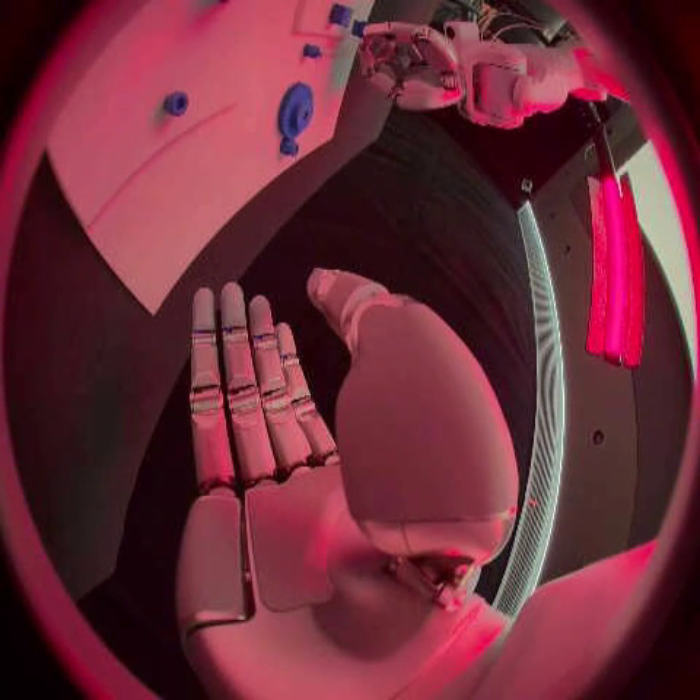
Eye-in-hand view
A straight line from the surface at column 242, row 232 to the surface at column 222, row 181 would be 9.8 cm long.
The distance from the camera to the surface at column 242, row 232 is 24.8 cm.
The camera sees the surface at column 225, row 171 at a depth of 14.9 cm.
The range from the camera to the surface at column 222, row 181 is 15.3 cm.
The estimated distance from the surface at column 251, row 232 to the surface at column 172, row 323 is 16.3 cm.
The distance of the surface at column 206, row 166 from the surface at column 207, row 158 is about 0.7 cm.
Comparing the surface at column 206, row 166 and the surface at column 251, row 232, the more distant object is the surface at column 251, row 232.
